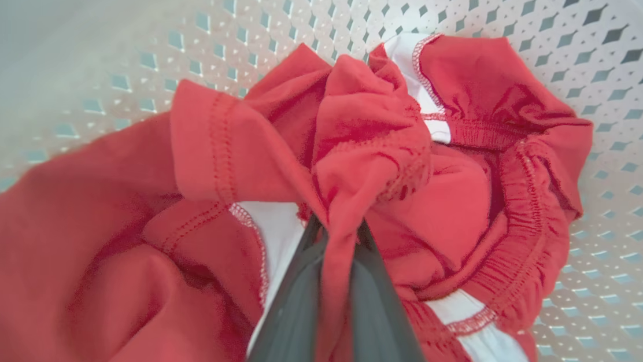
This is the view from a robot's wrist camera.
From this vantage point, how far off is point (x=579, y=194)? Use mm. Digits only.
160
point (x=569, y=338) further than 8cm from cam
Yes
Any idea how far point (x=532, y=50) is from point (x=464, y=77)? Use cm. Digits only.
3.9
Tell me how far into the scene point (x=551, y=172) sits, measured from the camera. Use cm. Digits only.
15.2
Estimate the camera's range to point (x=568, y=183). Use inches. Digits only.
6.1
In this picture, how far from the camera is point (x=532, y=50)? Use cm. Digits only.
15.0
